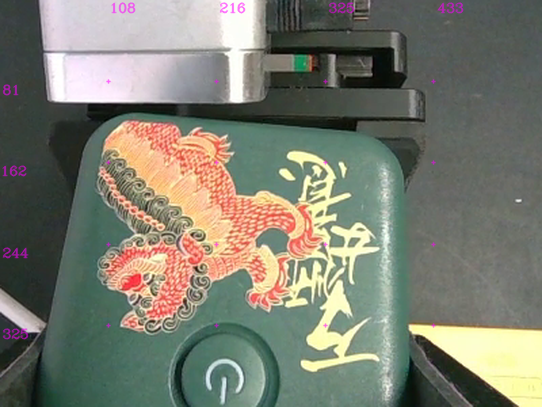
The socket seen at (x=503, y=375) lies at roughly 20.7 centimetres from the camera.
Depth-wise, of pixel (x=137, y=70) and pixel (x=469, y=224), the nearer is pixel (x=137, y=70).
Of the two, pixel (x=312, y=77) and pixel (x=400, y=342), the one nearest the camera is pixel (x=400, y=342).
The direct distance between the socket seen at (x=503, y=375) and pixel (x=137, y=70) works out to 18.0 centimetres.
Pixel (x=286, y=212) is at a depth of 8.8 centimetres.
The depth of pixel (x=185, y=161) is 8.9 centimetres.
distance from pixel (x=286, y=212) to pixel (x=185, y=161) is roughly 1.9 centimetres
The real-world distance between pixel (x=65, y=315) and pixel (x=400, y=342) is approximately 5.2 centimetres.
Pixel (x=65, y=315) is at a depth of 8.1 centimetres.
